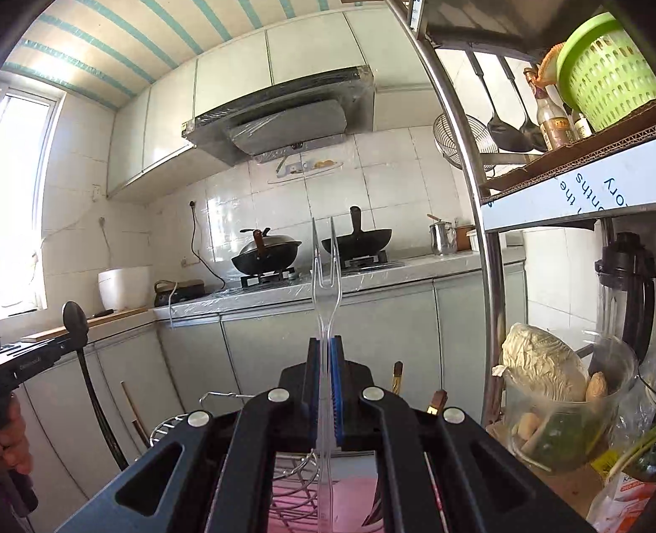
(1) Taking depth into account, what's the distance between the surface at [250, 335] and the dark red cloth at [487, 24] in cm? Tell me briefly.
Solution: I can't tell, because I don't see any dark red cloth.
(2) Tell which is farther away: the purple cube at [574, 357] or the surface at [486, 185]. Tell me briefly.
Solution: I can't find the purple cube in this picture.
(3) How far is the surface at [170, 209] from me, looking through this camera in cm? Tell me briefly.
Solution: It's roughly 157.6 cm from the lens.
